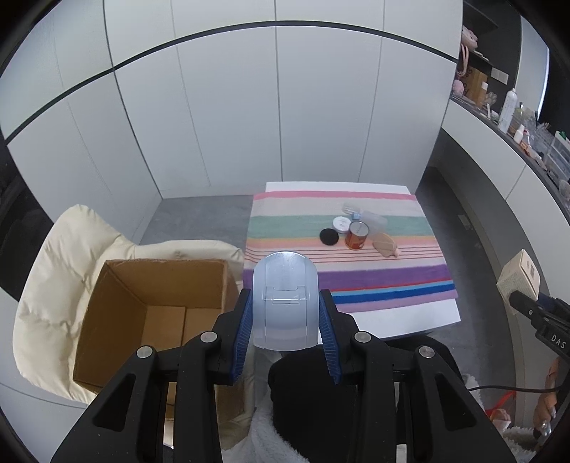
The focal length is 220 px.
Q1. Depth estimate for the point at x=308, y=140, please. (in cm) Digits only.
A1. 107.3

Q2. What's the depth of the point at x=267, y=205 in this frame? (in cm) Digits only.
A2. 69.1

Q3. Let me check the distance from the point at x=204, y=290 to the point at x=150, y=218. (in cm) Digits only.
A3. 118.2

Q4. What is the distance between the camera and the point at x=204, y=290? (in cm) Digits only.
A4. 43.7

